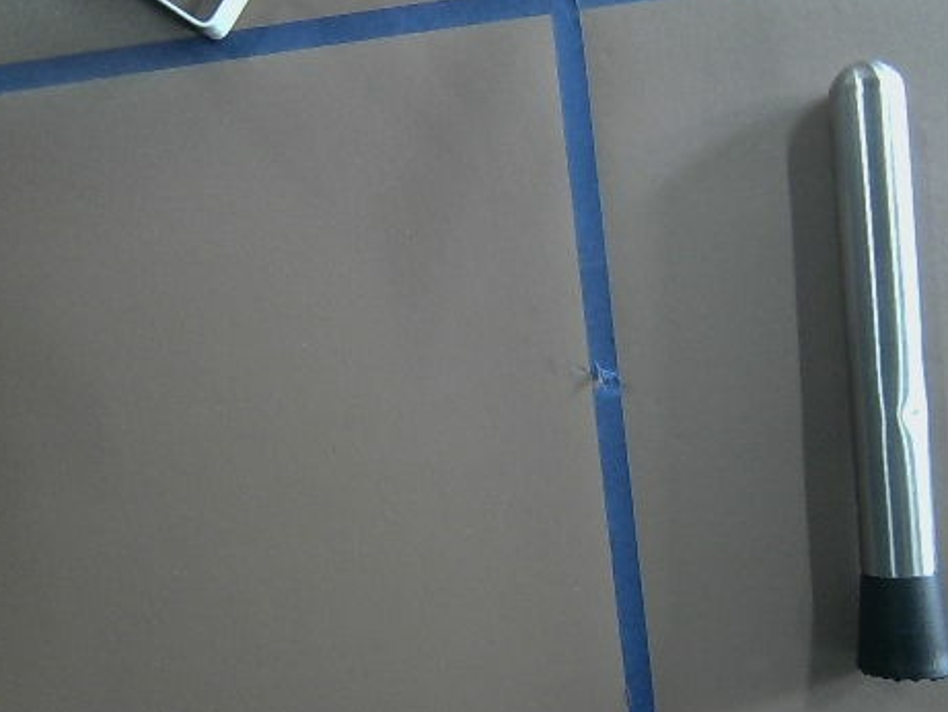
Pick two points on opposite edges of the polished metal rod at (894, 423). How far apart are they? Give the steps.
Real size ≈ 20.7 cm
Endpoints: (876, 62), (908, 678)
Size in pixels = √((908 - 876)² + (678 - 62)²) = 617 px
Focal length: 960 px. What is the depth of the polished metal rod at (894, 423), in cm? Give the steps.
Depth = focal length · real size / size in pixels = 960 · 20.7 / 617 = 32.2 cm
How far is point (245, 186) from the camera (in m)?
0.345
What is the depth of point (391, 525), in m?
0.353
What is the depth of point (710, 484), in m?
0.346
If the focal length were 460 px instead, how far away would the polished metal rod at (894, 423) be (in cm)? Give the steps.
Depth = focal length · real size / size in pixels = 460 · 20.7 / 617 = 15.4 cm
